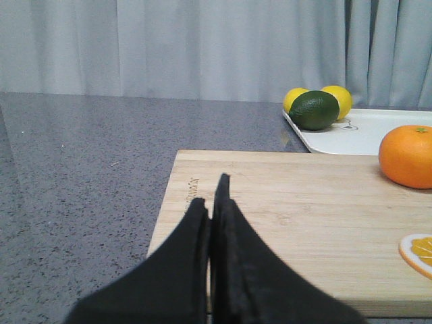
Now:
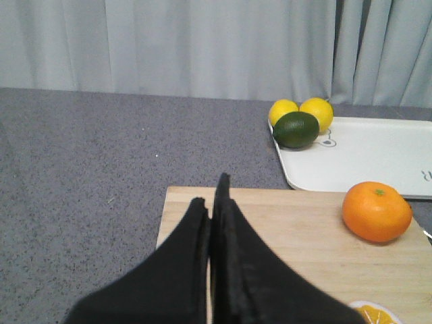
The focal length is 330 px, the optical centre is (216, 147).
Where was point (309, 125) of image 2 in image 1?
[328, 102]
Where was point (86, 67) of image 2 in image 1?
[95, 70]
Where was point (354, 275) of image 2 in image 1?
[405, 215]
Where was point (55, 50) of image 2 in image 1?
[65, 53]
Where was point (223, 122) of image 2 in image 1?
[234, 115]
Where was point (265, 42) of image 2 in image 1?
[275, 40]
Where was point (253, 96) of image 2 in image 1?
[264, 99]
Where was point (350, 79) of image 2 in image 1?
[364, 78]
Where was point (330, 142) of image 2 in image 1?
[351, 127]
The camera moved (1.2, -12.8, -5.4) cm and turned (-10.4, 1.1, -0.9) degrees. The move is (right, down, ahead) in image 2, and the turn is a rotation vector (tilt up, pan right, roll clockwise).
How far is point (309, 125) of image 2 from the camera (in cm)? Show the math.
In image 1: (328, 102)
Lens distortion: small
Without the rotation = (328, 102) rotated by (10.4, -1.1, 0.9) degrees = (327, 41)
Disparity in y = 41 - 125 = -84 px
Pixels from centre = 41 - 147 = -106 px
Depth = (focal length × move down - pixels from centre × move ahead) / disparity = (330 × (-12.8) - (-106) × (-5.4)) / (-84) = (-4224 - 572.4) / (-84) = -4796.4 / (-84) = 57.1 cm
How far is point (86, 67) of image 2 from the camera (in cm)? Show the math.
In image 1: (95, 70)
Lens distortion: small
Without the rotation = (95, 70) rotated by (10.4, -1.1, 0.9) degrees = (82, 0)
Disparity in y = 0 - 67 = -67 px
Pixels from centre = 0 - 147 = -147 px
Depth = (focal length × move down - pixels from centre × move ahead) / disparity = (330 × (-12.8) - (-147) × (-5.4)) / (-67) = (-4224 - 793.8) / (-67) = -5017.8 / (-67) = 74.9 cm
